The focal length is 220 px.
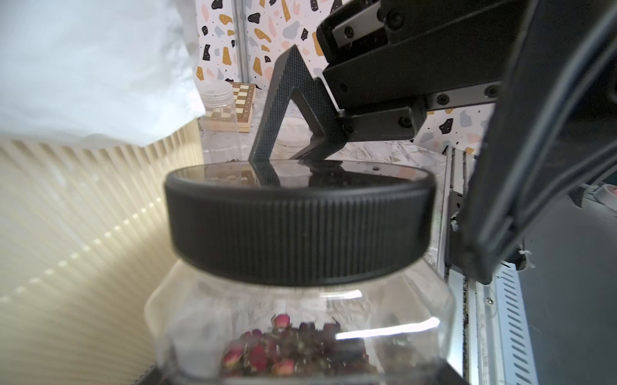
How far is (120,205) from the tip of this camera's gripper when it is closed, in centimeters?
12.1

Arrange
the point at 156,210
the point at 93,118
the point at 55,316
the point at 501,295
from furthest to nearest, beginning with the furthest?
1. the point at 501,295
2. the point at 156,210
3. the point at 55,316
4. the point at 93,118

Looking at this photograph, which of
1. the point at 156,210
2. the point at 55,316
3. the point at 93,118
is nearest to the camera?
the point at 93,118

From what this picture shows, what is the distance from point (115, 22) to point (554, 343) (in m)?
0.549

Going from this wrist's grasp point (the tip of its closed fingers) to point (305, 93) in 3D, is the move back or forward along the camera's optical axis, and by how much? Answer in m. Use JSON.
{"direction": "forward", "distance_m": 0.027}

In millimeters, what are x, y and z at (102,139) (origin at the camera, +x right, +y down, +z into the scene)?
(-82, -23, 88)

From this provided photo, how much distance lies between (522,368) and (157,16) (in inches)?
19.24

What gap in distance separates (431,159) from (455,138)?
94 mm

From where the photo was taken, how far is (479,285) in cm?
36.1

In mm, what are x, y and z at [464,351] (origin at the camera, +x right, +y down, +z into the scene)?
(217, 193, 294)

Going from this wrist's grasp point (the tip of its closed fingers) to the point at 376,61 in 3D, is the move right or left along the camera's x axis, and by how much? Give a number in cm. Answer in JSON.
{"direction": "right", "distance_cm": 3.5}

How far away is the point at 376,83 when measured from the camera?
0.116m

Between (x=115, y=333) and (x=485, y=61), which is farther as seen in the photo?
(x=115, y=333)

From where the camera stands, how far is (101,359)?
15.1cm

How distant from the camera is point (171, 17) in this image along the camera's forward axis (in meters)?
0.092

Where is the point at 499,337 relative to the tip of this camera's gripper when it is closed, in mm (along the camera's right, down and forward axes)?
(278, 133, 214)

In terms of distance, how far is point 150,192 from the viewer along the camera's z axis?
0.141 metres

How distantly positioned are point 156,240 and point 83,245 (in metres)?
0.048

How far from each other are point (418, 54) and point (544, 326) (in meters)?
0.457

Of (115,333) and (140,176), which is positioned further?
(115,333)

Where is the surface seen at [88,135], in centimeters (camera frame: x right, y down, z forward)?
(-8.3, -2.3, 8.3)

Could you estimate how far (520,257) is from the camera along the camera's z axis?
399 mm

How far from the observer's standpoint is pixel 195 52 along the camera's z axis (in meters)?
0.116

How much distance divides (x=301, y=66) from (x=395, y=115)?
0.057 m

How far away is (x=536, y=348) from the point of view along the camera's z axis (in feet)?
1.000

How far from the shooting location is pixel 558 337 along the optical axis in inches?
12.55
